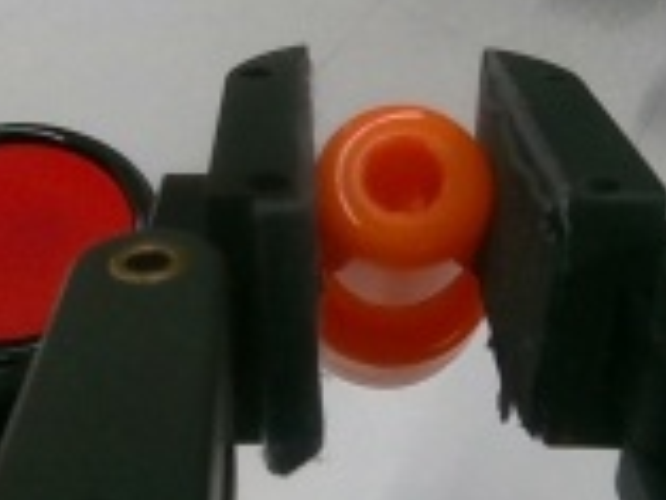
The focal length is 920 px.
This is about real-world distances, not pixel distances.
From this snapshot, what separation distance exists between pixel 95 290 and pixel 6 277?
140 millimetres

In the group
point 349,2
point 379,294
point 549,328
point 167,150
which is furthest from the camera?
point 349,2

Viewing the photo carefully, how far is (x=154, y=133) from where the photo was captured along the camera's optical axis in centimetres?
24.8

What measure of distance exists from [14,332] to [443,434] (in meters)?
0.096

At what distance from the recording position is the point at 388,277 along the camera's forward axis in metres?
0.104

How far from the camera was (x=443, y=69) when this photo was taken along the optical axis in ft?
0.915

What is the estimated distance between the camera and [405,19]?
0.290m

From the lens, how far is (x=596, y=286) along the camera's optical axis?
8.5 centimetres

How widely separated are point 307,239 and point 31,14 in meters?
0.216

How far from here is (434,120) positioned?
0.342ft

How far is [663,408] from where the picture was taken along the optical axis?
7.9cm

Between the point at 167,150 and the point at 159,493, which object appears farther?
the point at 167,150

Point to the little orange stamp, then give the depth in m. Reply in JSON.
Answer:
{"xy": [400, 239], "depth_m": 0.101}

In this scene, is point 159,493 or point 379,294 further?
point 379,294

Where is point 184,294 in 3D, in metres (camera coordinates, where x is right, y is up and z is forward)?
(-0.012, -0.003, 0.073)

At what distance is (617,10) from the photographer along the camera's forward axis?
30.8 centimetres

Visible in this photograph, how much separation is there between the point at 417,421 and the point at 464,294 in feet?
0.347

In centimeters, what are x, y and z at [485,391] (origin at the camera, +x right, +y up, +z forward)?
(3.6, -3.3, 21.7)
